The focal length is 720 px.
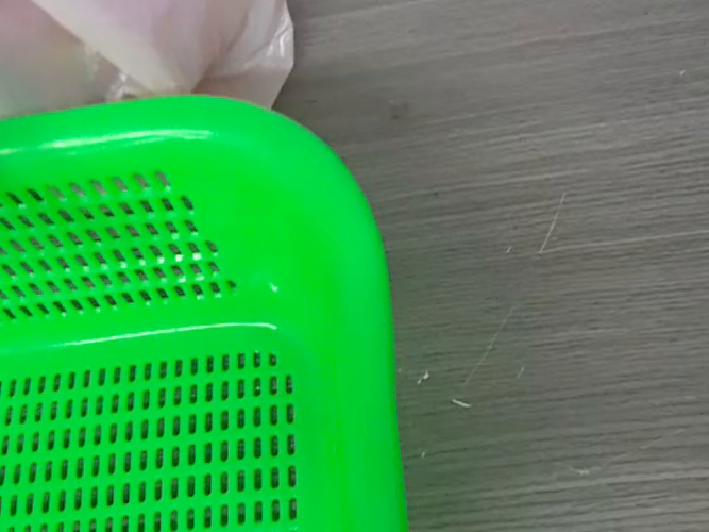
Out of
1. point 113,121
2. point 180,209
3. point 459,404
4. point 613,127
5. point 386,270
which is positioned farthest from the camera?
point 613,127

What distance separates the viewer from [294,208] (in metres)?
0.22

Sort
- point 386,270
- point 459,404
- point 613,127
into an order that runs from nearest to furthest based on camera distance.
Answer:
point 386,270 → point 459,404 → point 613,127

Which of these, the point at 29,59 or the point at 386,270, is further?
the point at 29,59

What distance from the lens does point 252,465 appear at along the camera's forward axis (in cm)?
27.9

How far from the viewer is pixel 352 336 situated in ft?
0.64

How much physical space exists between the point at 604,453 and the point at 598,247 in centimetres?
8.1

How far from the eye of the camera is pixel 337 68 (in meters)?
0.35

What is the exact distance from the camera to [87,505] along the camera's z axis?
0.932 ft

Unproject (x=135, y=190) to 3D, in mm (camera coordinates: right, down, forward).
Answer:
(-73, -22, 246)

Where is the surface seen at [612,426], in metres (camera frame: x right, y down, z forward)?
(0.100, 0.059, 0.266)

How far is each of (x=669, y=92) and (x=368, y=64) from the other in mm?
138

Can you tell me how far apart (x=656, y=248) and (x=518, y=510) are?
117 mm

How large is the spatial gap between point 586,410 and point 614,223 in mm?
77

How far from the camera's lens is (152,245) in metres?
0.27

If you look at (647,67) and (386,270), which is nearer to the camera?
(386,270)

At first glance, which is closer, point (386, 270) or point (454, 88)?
point (386, 270)

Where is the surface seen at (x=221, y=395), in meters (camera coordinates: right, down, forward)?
(-0.054, 0.051, 0.293)

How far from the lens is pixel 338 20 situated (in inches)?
14.23

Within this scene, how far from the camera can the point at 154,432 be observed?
29.1 centimetres

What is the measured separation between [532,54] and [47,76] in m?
0.21

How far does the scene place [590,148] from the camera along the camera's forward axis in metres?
0.31

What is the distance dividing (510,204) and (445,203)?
2.8 cm
